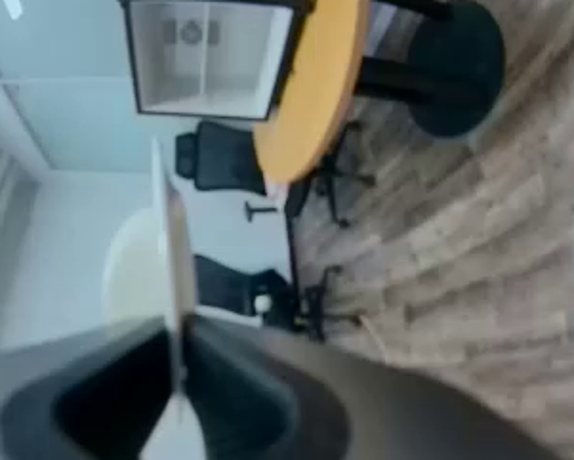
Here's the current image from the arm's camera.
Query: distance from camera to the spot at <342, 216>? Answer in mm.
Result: About 1930 mm from the camera.
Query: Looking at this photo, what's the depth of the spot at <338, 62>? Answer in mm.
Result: Approximately 535 mm.
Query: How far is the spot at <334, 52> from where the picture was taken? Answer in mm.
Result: Maybe 544 mm.
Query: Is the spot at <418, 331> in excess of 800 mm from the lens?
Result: yep
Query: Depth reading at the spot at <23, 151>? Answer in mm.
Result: I'd estimate 1659 mm.
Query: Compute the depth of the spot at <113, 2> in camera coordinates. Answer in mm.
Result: 894 mm.
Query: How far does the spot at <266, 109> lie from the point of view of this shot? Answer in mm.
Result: That's 880 mm.
